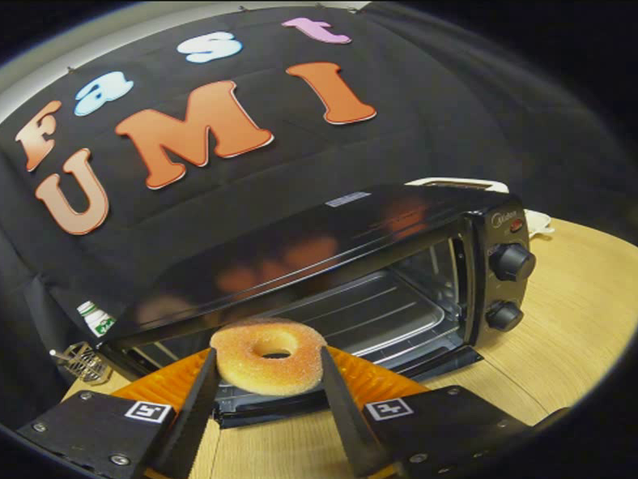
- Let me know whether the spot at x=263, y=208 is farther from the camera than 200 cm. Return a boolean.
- false
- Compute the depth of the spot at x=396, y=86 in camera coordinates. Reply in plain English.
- I'd say 69.7 cm.
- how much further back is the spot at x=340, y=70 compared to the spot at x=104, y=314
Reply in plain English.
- Approximately 27.3 cm.
